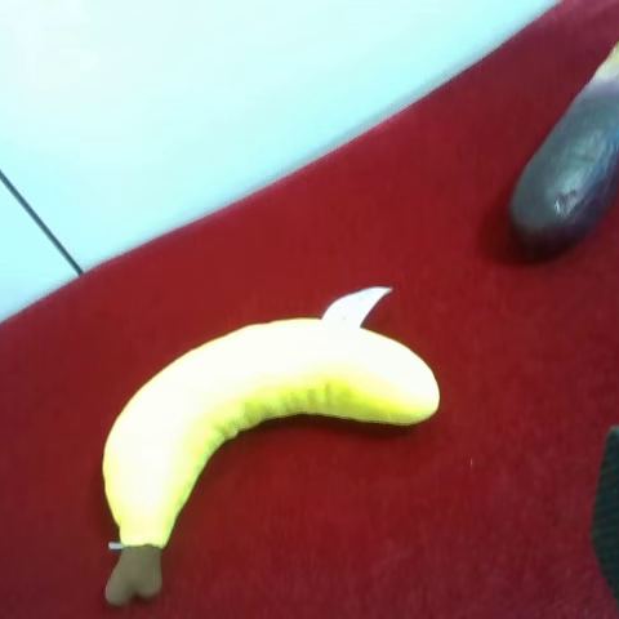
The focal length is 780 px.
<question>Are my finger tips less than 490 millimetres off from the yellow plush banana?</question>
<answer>Yes</answer>
